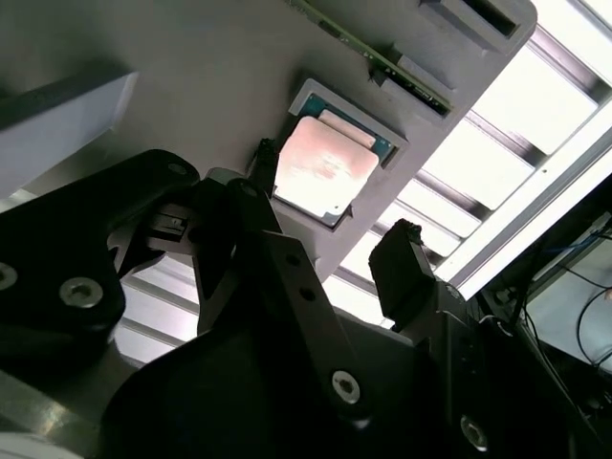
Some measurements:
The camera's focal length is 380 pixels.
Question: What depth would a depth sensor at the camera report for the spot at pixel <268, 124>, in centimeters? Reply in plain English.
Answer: Somewhere near 18.7 centimeters.

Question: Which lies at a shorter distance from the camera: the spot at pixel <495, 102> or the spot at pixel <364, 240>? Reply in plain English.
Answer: I'd say the spot at pixel <495, 102>.

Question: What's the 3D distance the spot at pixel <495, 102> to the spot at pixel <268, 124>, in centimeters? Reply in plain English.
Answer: Roughly 11.3 centimeters.

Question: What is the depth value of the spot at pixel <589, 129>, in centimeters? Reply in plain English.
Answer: Roughly 19.3 centimeters.

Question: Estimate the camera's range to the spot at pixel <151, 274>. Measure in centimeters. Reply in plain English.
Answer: About 24.9 centimeters from the camera.

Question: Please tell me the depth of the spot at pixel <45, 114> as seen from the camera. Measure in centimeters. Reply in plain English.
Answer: Depth: 11.9 centimeters.

